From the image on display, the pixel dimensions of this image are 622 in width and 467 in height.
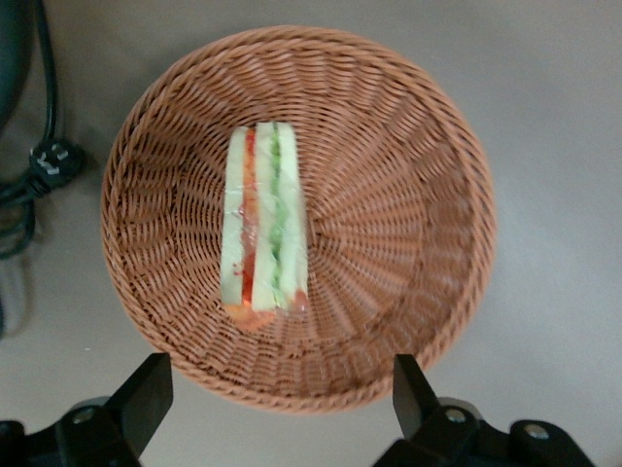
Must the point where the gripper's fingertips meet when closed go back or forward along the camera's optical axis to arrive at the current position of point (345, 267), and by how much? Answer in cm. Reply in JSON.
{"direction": "forward", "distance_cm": 15.7}

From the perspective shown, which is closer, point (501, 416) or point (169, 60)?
point (169, 60)

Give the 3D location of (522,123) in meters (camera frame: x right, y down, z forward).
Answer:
(0.168, -0.093, 0.301)

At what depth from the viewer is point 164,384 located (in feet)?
0.465

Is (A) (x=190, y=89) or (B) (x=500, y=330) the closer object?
(A) (x=190, y=89)

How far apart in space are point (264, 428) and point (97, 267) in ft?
0.747

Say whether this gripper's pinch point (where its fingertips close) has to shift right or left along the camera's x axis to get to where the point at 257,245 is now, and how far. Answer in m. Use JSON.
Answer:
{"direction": "left", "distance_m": 0.022}

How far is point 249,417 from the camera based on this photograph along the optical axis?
0.379m

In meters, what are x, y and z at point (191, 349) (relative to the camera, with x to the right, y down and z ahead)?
(-0.102, 0.093, 0.316)

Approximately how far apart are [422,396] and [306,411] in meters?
0.217

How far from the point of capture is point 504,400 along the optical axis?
0.358 meters

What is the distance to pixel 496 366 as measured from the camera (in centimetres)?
35.0

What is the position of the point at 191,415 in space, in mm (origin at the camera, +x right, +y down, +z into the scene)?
(-124, 181, 383)

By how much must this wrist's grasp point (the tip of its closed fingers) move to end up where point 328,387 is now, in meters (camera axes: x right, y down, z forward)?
(0.024, 0.072, 0.149)

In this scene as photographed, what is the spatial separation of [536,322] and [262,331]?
0.248 m

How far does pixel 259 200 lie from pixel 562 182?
0.822 feet

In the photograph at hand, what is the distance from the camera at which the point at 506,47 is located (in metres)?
0.290

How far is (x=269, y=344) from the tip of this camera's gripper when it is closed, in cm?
18.9

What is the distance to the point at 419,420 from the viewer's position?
112mm

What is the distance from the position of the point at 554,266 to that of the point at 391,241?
0.147 meters

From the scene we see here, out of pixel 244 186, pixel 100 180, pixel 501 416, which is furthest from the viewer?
pixel 501 416

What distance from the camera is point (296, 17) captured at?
294 millimetres

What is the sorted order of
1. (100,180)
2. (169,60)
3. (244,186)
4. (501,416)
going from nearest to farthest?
(244,186) → (169,60) → (100,180) → (501,416)

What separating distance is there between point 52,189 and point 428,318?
1.108ft

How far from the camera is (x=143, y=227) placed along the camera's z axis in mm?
304

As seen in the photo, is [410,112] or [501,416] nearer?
[410,112]

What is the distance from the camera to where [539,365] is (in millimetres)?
347
